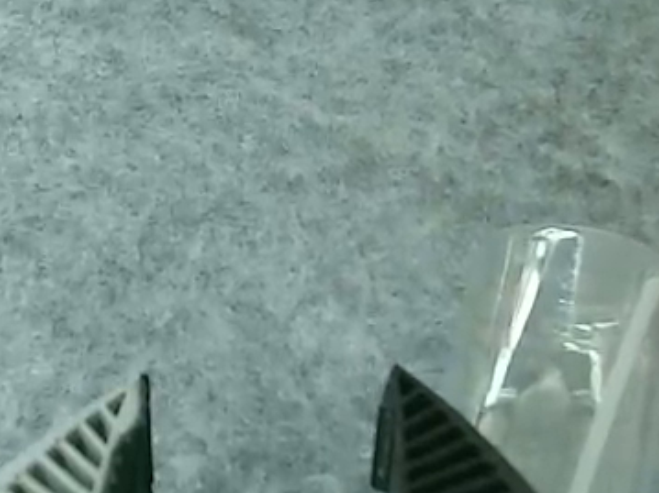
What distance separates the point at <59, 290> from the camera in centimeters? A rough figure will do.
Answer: 18 cm
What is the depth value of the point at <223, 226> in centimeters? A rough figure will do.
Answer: 19 cm
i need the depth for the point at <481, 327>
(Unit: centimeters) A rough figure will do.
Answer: 19 cm
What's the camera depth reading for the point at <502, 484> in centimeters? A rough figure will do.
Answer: 11 cm
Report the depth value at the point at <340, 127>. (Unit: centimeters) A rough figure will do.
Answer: 21 cm
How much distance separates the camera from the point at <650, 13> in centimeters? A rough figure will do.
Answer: 23 cm
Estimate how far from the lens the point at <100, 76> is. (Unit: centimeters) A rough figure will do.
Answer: 21 cm
